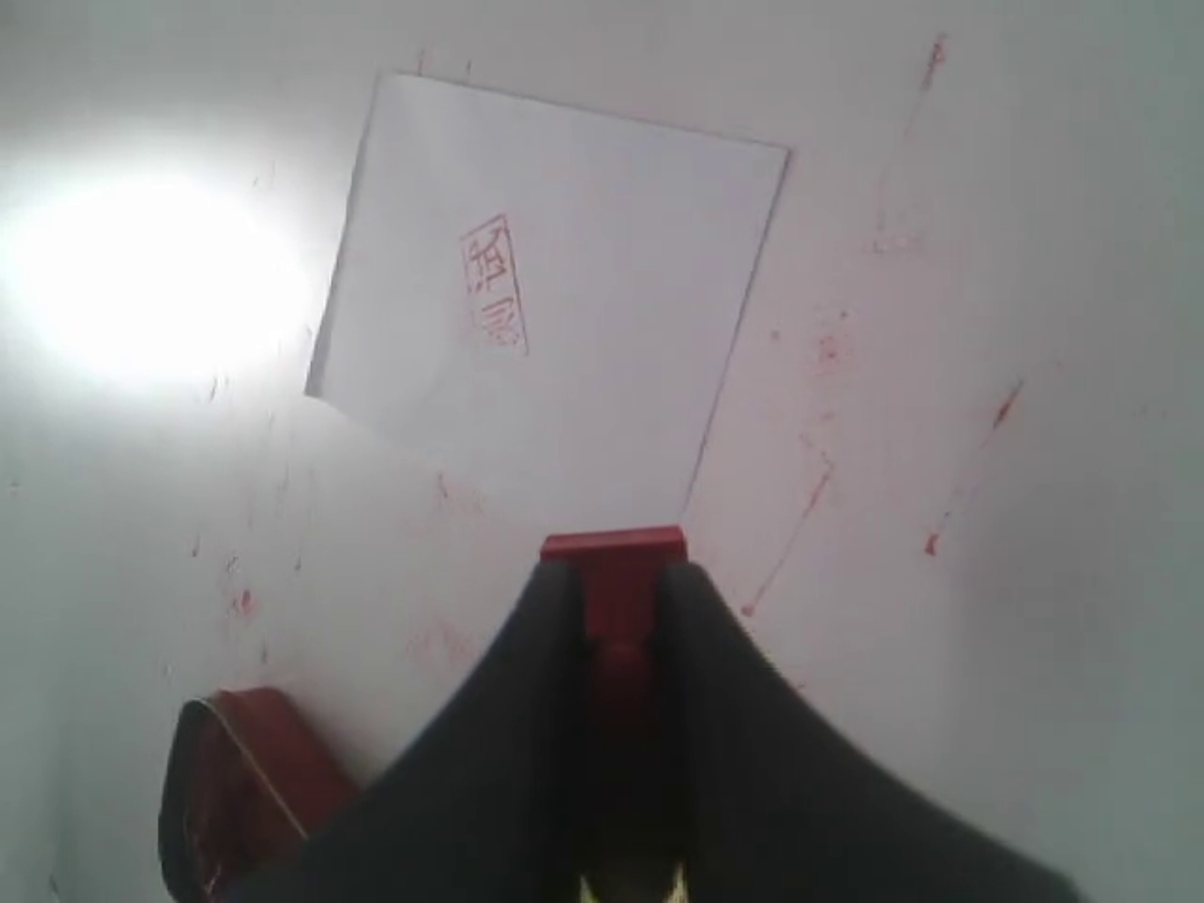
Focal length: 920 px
Q: position of the red stamp wrt camera, x right, y up, z backward, units centimetres?
A: (-3.1, 4.5, -25.3)
